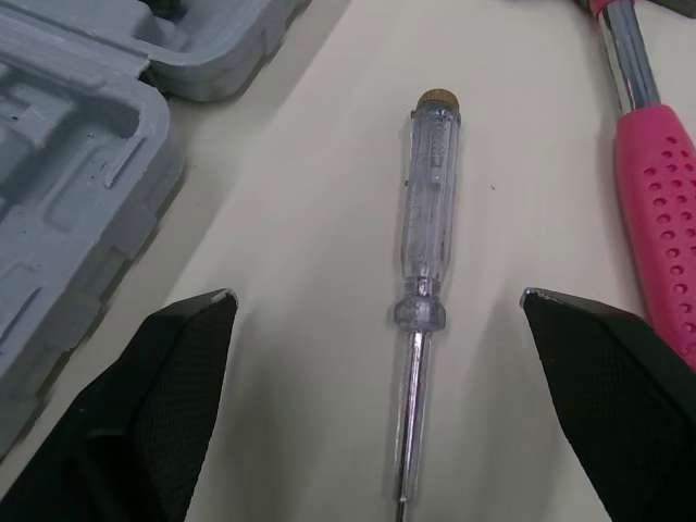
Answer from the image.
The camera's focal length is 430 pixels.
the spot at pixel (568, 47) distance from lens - 6 inches
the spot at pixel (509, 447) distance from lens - 4 inches
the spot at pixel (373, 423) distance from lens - 4 inches
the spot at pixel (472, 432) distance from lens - 4 inches
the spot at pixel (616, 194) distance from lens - 5 inches
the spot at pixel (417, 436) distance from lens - 4 inches
